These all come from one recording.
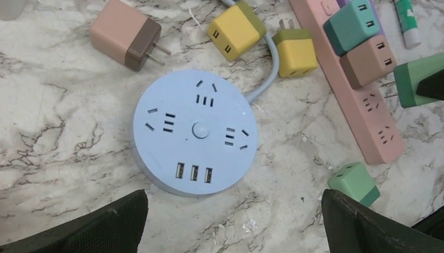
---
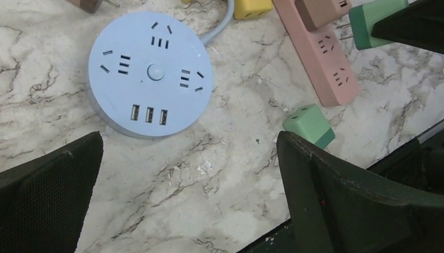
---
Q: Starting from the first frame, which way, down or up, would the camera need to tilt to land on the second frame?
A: down
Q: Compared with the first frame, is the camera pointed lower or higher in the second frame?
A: lower
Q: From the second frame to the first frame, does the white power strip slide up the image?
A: no
